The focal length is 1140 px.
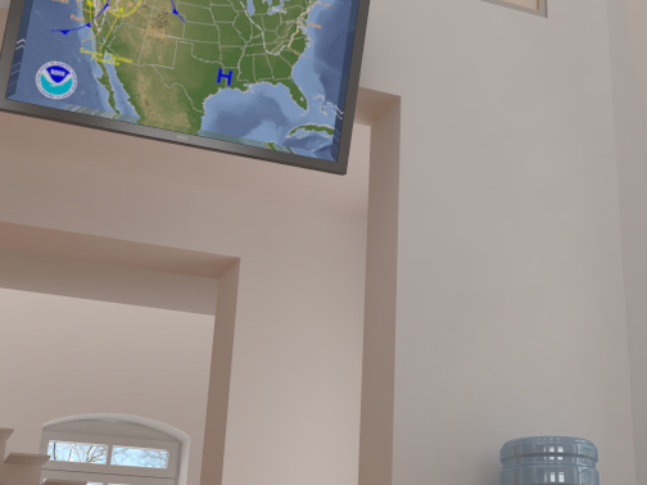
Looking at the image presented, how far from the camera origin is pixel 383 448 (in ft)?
14.9

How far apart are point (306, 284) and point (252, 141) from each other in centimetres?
277

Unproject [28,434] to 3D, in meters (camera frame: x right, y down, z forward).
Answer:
(-2.52, 1.64, 10.29)

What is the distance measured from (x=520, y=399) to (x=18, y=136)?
336 cm

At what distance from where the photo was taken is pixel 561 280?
16.3ft

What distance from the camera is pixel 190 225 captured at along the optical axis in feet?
23.3

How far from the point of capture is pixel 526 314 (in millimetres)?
4854

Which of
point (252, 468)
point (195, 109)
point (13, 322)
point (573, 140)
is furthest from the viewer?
point (13, 322)

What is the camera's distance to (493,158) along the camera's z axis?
16.5 feet

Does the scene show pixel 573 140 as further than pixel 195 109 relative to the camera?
Yes

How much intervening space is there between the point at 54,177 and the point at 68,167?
0.11 meters

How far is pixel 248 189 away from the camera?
7153mm

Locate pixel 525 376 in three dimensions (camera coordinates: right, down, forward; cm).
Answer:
(85, 56, 476)

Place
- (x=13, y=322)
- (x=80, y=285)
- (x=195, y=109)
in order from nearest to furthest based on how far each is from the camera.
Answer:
(x=195, y=109) < (x=80, y=285) < (x=13, y=322)

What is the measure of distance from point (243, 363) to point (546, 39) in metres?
2.79

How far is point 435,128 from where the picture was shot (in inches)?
196

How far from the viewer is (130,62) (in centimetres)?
442

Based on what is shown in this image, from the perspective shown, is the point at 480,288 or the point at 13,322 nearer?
the point at 480,288

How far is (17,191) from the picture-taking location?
6792mm

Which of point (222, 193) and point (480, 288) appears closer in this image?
point (480, 288)

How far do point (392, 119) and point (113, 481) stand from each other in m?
6.68

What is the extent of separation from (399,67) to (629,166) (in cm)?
117

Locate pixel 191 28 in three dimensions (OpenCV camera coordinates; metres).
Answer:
(-0.52, -0.84, 4.51)
